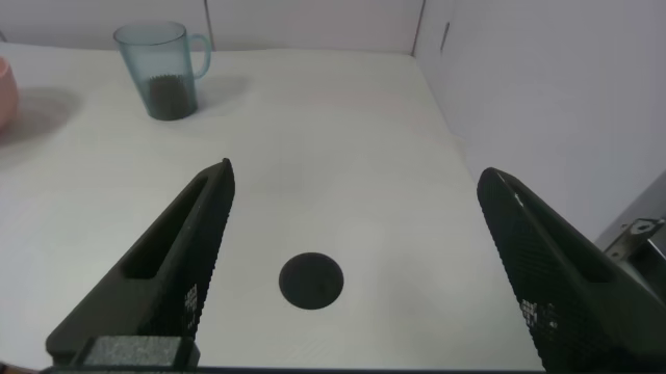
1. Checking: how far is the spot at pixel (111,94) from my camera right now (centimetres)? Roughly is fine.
51
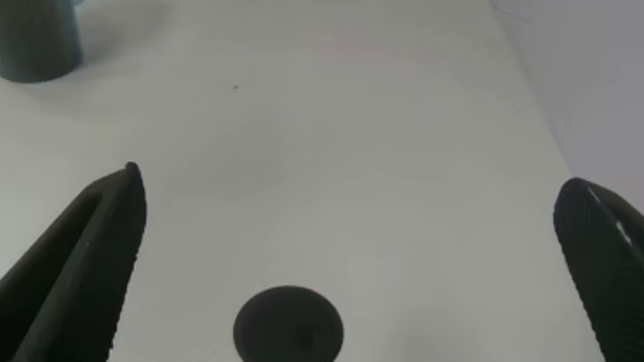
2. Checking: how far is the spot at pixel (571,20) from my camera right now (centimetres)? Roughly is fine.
43
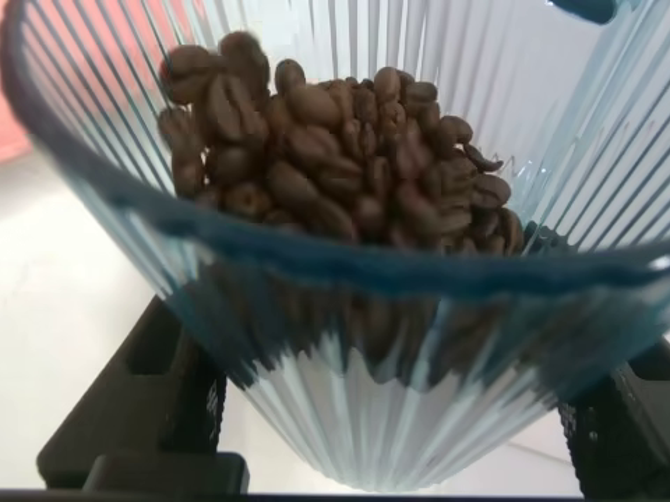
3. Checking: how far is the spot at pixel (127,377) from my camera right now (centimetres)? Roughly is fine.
7
